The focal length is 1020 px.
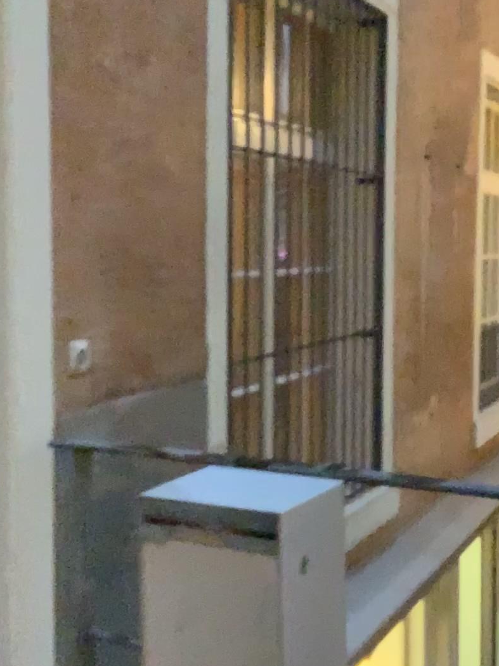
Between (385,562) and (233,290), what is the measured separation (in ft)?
5.61

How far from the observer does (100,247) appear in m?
2.61

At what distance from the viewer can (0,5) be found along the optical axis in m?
2.26

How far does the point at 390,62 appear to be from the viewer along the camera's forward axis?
4556 millimetres

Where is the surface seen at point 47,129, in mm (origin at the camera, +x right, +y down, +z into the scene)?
(-473, -478, 2376)

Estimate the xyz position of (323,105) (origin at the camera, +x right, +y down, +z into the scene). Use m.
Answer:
(0.29, -0.88, 3.91)

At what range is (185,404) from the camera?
3.04m

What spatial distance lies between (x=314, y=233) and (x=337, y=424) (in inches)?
31.9

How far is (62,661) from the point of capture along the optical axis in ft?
8.21

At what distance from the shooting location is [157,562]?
1960mm

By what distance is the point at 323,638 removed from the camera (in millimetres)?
1955

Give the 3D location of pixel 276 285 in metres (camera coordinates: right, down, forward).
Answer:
(0.09, -0.16, 3.57)

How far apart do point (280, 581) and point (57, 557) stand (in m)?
0.83

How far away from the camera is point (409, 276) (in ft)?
16.0

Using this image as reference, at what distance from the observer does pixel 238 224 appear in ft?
10.8
